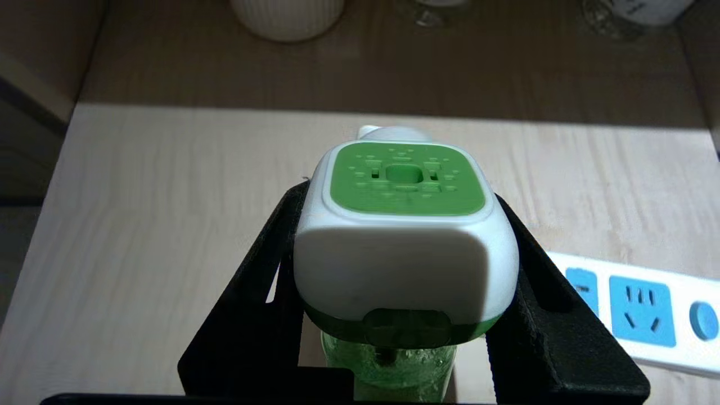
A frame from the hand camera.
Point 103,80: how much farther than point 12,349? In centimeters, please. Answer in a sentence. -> The distance from the camera to point 103,80 minus the distance to point 12,349 comes out to 5.4 centimetres.
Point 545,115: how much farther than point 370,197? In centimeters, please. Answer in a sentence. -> The distance from the camera to point 545,115 minus the distance to point 370,197 comes out to 19.1 centimetres.
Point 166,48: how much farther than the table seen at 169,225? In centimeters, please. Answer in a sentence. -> The distance from the camera to point 166,48 minus the distance to the table seen at 169,225 comes out to 4.1 centimetres.
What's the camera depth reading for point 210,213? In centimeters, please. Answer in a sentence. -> In camera coordinates, point 210,213 has a depth of 23.6 centimetres.
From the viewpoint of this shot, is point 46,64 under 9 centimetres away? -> No
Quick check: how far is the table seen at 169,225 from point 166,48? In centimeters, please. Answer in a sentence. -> The actual distance between the table seen at 169,225 and point 166,48 is close to 14.0 centimetres.
